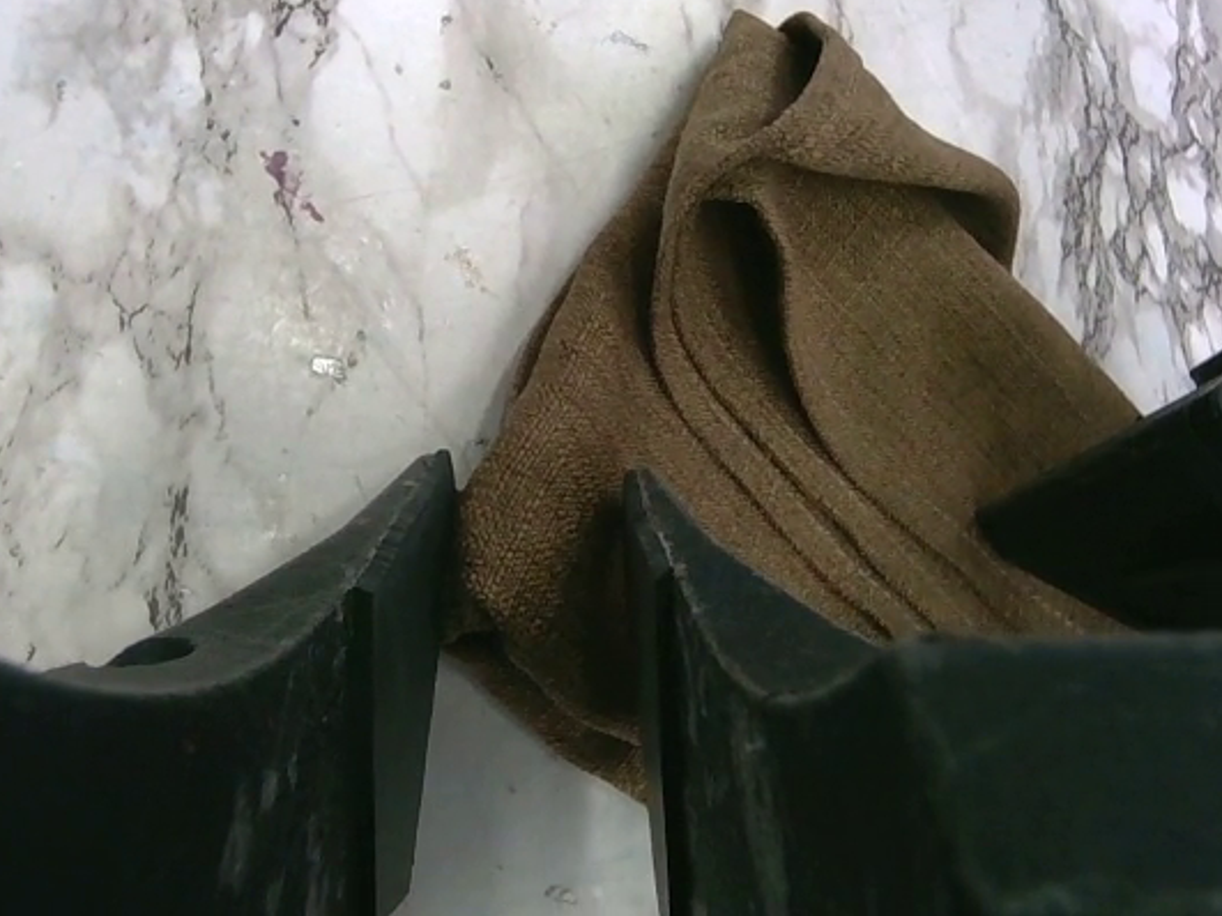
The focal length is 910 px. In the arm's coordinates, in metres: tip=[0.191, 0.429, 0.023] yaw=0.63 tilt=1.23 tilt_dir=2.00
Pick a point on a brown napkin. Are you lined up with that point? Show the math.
Brown napkin: pixel (797, 332)
Going straight down, the gripper lands at: (535, 493)
Gap right in the image ≈ 0.057 m
Gap up in the image ≈ 0.037 m
Image right, in the arm's axes = (cos(yaw), sin(yaw)) = (cos(0.63), sin(0.63)) = (0.808, 0.589)
Image up, in the arm's axes = (-sin(yaw), cos(yaw)) = (-0.589, 0.808)
Move = gap right · image right + gap up · image up = 0.057 · (0.808, 0.589) + 0.037 · (-0.589, 0.808) = (0.024, 0.063) m
Goal = tip + move = (0.191, 0.429) + (0.024, 0.063) = (0.215, 0.492) m
Distance to move = √(0.024² + 0.063²) = 0.067 m
Lined up (within 0.02 m)? 0.067 ≥ 0.02, so no
